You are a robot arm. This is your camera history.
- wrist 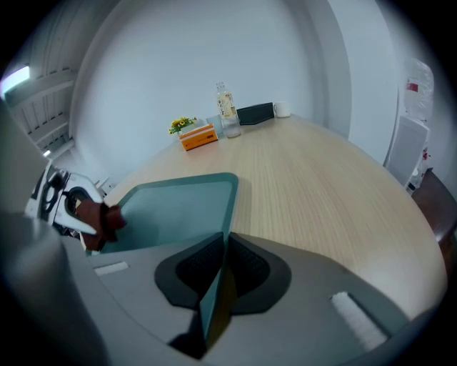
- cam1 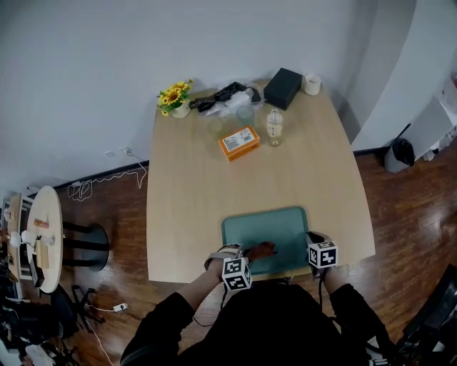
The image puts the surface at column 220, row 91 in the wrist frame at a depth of 333 millimeters.
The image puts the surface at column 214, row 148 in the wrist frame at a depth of 378 millimeters.
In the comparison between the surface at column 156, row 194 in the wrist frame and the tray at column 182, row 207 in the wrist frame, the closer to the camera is the tray at column 182, row 207 in the wrist frame.
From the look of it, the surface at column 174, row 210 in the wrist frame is 164 millimeters from the camera.
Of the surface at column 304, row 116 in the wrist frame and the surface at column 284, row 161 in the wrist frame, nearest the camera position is the surface at column 284, row 161 in the wrist frame.
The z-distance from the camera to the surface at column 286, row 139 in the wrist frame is 284 millimeters.
